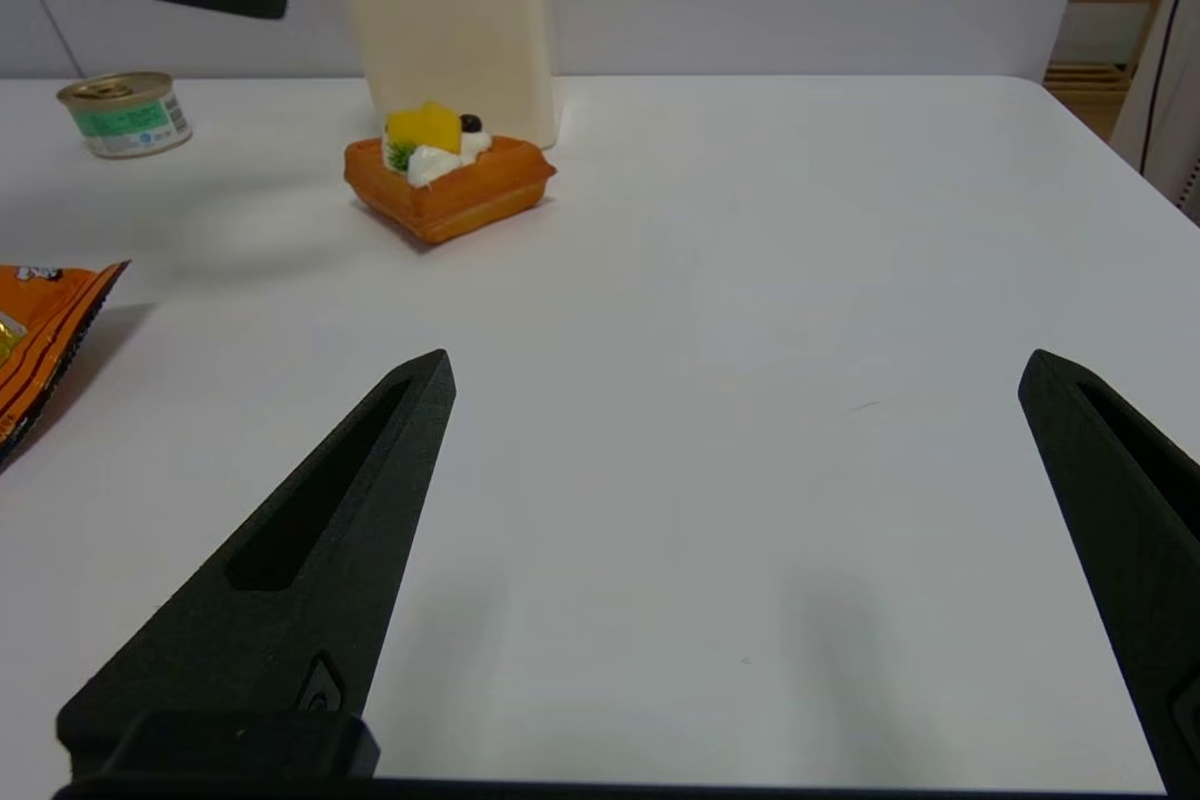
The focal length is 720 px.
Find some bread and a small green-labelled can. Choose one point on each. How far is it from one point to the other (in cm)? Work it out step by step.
Bread: at (450, 183), depth ~ 37.0 cm
Small green-labelled can: at (126, 112), depth ~ 45.3 cm
Gap across the image ~ 24.3 cm
Depth gap = 45.3 - 37.0 = 8.3 cm
Straight-line distance = sqrt(gap across the image**2 + depth gap**2) = sqrt(24.3**2 + 8.3**2) = 25.7 cm
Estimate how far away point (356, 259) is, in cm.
37.7
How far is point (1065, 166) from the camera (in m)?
0.46
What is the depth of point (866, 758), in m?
0.19
